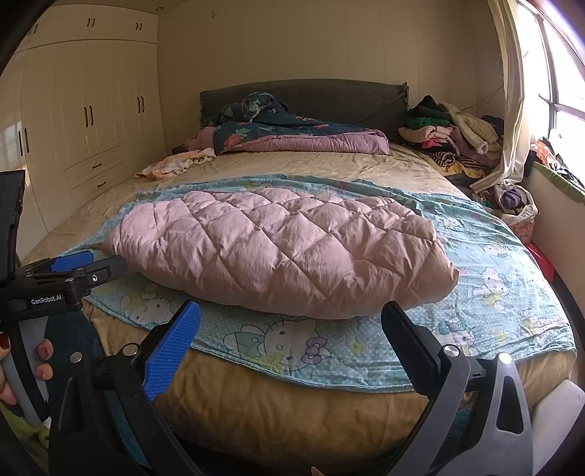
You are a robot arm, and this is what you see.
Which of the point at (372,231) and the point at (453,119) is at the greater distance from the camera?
the point at (453,119)
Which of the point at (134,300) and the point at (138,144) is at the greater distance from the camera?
the point at (138,144)
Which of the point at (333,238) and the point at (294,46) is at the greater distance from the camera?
the point at (294,46)
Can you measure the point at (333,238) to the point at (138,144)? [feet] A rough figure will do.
approximately 9 ft
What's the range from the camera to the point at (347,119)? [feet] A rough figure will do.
approximately 6 ft
